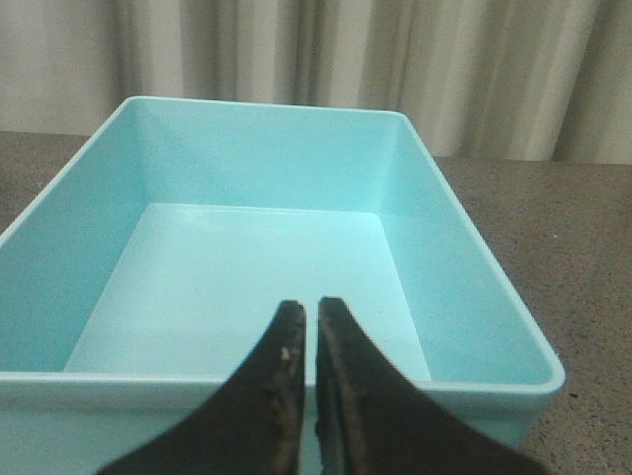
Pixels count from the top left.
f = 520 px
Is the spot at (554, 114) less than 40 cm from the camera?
No
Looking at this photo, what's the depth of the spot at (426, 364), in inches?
13.5 in
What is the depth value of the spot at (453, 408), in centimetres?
19.7 cm
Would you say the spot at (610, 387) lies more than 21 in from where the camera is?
No
